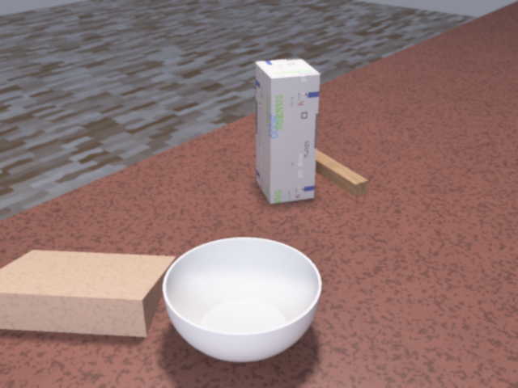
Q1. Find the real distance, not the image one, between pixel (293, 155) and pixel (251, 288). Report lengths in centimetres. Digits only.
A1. 16.6

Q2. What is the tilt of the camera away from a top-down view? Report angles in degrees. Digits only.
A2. 61

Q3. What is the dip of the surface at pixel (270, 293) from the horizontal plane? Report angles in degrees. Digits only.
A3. 44

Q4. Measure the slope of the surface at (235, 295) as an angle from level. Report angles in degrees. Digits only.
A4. 40

